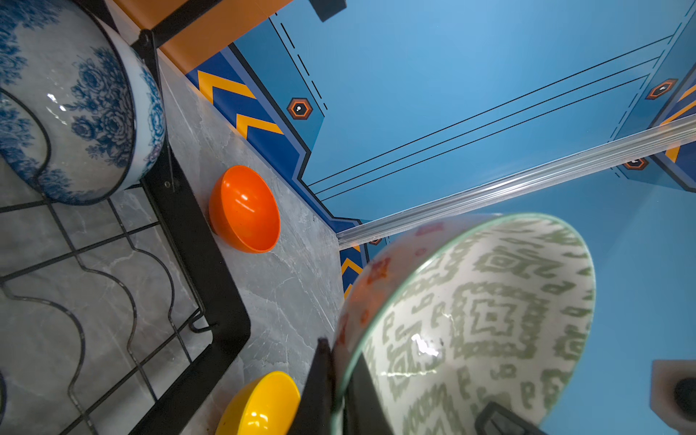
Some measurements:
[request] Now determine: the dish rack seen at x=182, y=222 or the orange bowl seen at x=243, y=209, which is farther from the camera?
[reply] The orange bowl, it's more distant.
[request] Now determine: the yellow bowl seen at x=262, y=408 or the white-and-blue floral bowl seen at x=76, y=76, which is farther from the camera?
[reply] The yellow bowl, it's more distant.
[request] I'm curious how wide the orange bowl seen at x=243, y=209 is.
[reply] roughly 11cm
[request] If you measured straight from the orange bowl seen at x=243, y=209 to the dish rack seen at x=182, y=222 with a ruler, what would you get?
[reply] Roughly 12cm.
